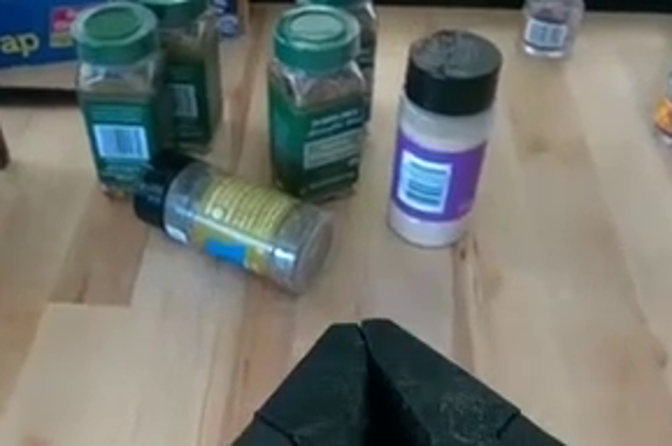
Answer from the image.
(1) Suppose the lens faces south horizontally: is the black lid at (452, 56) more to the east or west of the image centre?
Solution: west
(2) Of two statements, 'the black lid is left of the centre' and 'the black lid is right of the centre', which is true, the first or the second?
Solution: the second
